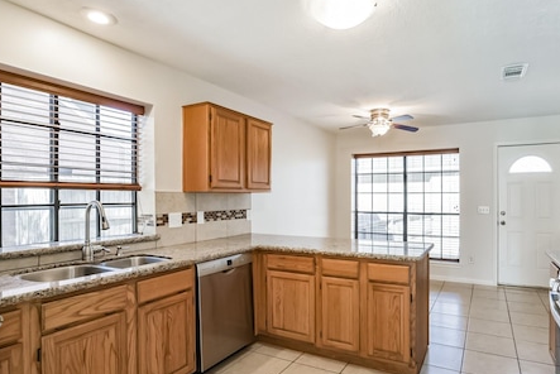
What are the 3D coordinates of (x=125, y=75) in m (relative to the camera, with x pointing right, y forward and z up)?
(-1.18, 2.86, 0.87)

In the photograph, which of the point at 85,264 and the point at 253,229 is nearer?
the point at 85,264

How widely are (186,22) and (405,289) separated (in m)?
2.37

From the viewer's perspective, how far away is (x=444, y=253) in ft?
16.4

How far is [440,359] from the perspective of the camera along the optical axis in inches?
101

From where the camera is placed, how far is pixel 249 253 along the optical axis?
9.79 ft

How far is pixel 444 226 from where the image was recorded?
5027 millimetres

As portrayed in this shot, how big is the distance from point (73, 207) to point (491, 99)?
417cm

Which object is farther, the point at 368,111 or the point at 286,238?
the point at 368,111

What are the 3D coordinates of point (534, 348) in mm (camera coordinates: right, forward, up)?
(2217, 2619, -1408)

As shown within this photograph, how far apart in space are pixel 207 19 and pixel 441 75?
2070 mm

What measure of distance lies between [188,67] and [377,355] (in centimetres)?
289

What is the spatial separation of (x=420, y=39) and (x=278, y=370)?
8.82 feet

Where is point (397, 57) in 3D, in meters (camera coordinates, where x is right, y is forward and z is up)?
(0.97, 2.65, 1.05)

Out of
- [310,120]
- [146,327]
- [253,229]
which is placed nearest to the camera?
[146,327]

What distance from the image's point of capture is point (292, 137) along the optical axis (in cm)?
481

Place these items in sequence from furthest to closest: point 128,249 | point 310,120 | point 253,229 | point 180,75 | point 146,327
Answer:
point 310,120
point 253,229
point 180,75
point 128,249
point 146,327

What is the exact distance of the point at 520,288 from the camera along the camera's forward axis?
432 centimetres

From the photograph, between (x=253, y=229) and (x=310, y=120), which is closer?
(x=253, y=229)

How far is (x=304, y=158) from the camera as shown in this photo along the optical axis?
507 cm

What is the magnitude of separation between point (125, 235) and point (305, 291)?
155cm

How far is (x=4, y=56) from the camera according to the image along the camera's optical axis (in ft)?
7.42

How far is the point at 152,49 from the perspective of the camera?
9.26 ft
